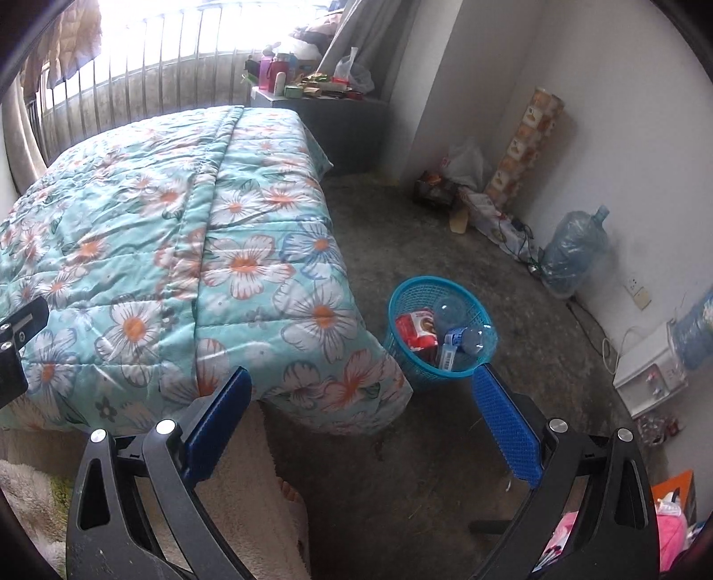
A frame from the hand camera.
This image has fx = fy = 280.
How far off is the surface at (413, 162) from whoever took this picture in cm? Digits only.
128.7
How far off is the surface at (488, 481) from whoever took this picture in cm? Digits only.
55.7
How far off is the surface at (460, 221) from whoever took this picture in cm? Digits only.
120.4
How far off is the surface at (460, 471) from whoever took this picture in cm? Digits only.
57.0
